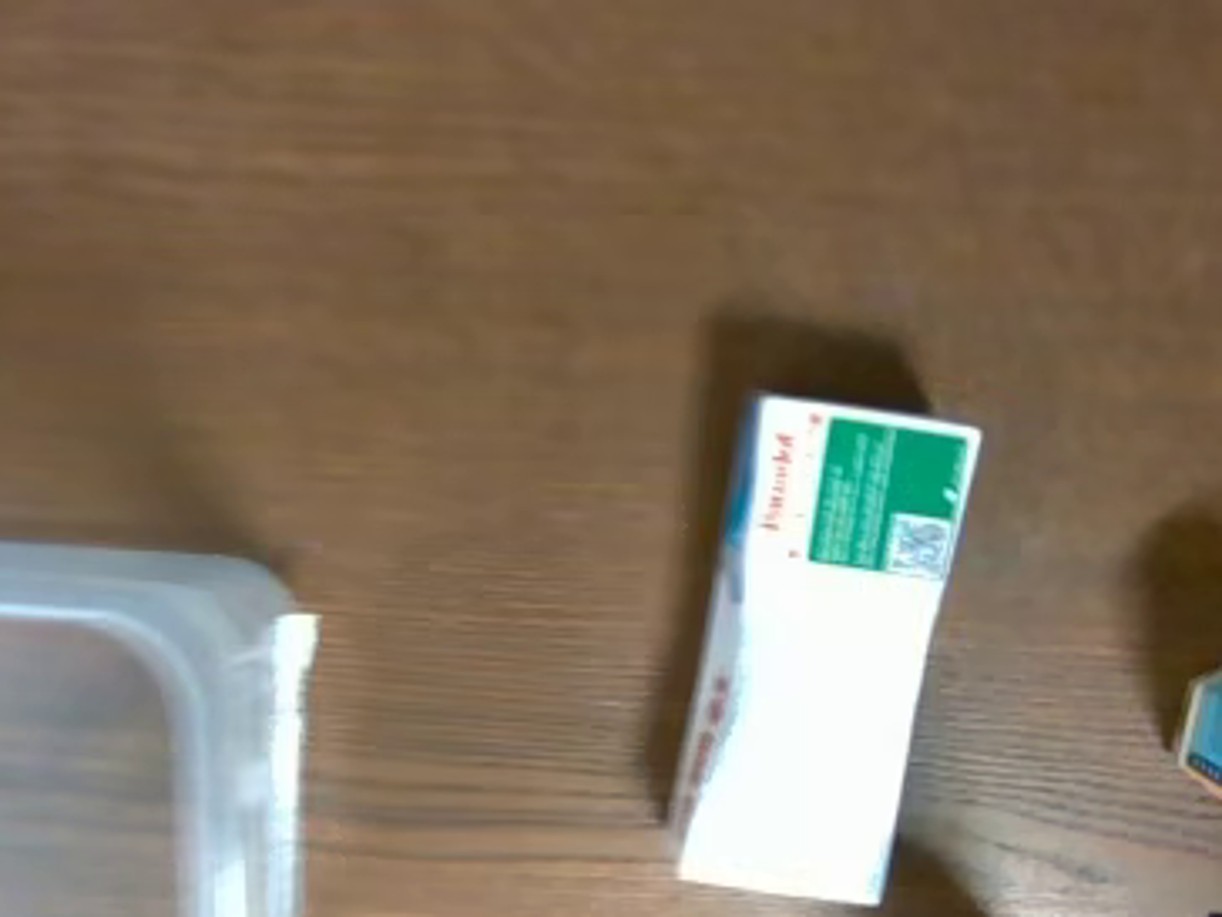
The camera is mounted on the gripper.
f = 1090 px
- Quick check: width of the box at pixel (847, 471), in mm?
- 51 millimetres
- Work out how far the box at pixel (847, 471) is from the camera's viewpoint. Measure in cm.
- 25.1 centimetres
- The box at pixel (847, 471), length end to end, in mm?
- 120 millimetres
